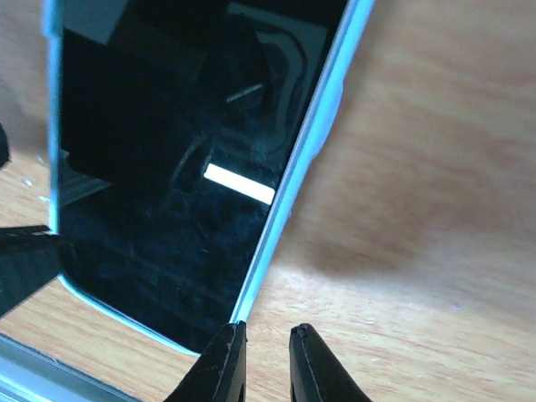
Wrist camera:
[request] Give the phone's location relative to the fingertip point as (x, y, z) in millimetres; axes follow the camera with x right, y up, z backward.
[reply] (-19, 61, 4)
